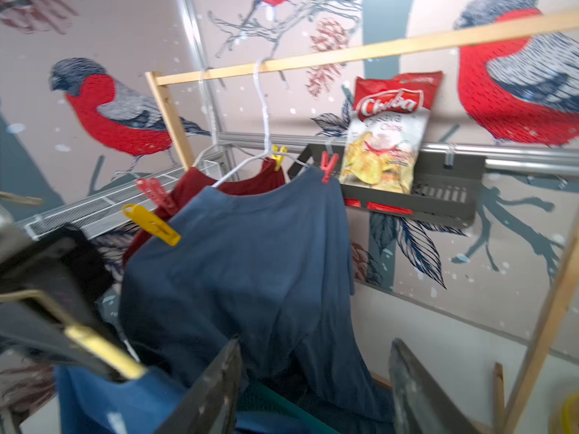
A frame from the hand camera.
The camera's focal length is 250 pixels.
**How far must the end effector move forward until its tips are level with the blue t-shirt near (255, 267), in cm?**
23.0 cm

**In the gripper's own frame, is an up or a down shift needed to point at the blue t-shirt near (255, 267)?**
down

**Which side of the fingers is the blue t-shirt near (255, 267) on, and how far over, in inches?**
3.3 in left

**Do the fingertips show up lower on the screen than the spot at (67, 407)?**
no

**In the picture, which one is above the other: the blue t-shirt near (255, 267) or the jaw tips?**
the blue t-shirt near (255, 267)

